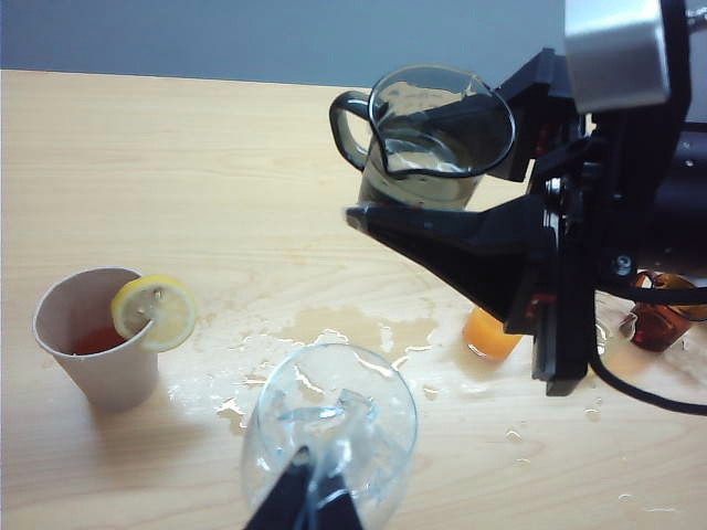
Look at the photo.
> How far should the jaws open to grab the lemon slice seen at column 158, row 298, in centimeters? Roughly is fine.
The real width of the lemon slice seen at column 158, row 298 is roughly 5 cm.
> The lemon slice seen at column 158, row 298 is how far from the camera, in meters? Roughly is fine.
The z-distance from the camera to the lemon slice seen at column 158, row 298 is 0.33 m.
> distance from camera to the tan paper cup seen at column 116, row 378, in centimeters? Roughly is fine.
The distance from the camera to the tan paper cup seen at column 116, row 378 is 34 cm.
